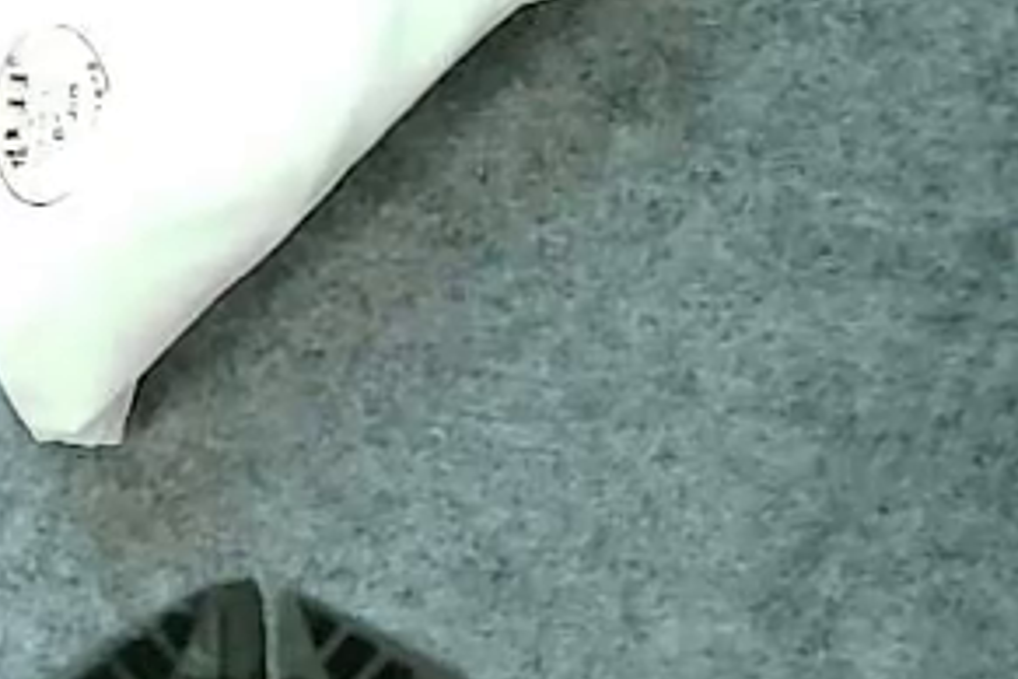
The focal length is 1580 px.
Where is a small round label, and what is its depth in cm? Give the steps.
Location: (50, 96)
Edges: (13, 194), (73, 33)
Size in pixels = √((73 − 13)² + (194 − 33)²) = 172 px
Actual size ≈ 2.5 cm
Distance from the camera = focal length × actual size ÷ size in pixels = 1580 × 2.5 ÷ 172 = 23.0 cm
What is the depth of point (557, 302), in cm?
23.1
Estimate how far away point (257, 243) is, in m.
0.221
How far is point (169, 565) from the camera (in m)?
0.240
